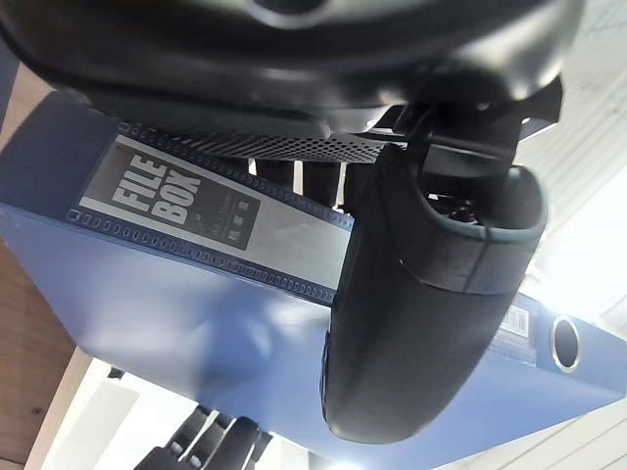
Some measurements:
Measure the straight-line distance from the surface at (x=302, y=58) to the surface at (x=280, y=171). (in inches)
I'd say 3.3 inches.
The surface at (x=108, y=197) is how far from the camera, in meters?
I'd estimate 0.076 meters.
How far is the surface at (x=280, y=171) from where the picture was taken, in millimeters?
Somewhere near 122 millimeters.
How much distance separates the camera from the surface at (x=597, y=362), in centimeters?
14.4 centimeters or so.
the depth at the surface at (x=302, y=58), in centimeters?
Roughly 4.0 centimeters from the viewpoint.
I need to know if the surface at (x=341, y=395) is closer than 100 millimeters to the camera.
Yes.
